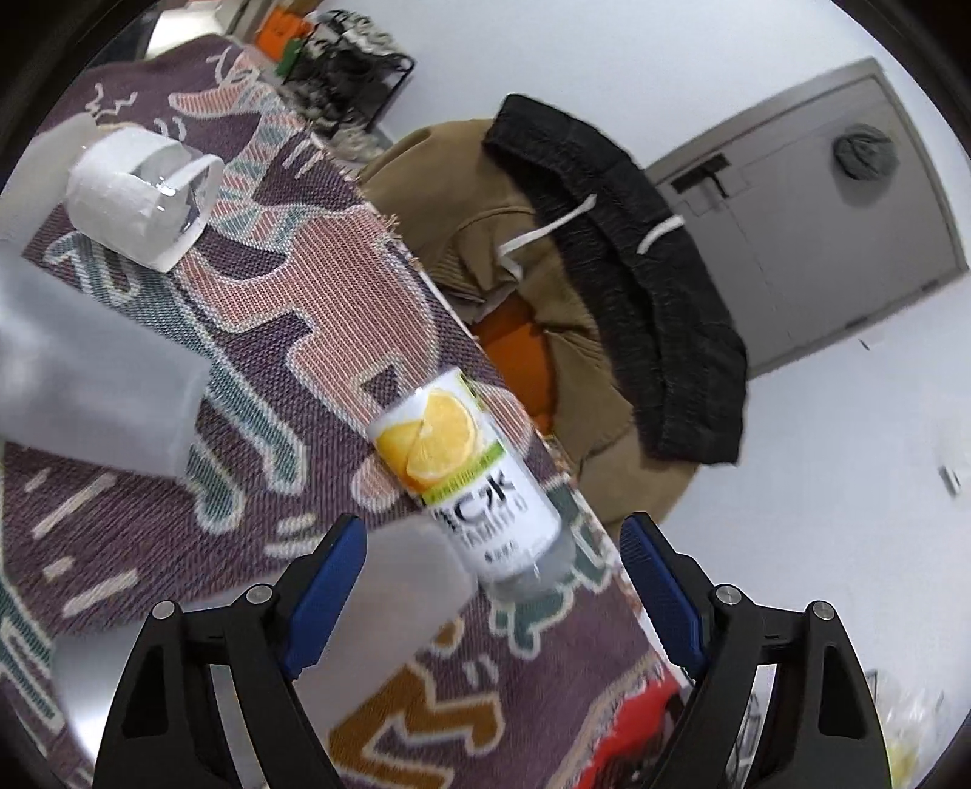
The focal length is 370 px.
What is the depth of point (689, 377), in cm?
33.8
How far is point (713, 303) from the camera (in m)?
0.354
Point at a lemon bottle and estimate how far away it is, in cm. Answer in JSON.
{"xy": [467, 474], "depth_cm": 17.7}
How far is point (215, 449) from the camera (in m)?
0.147
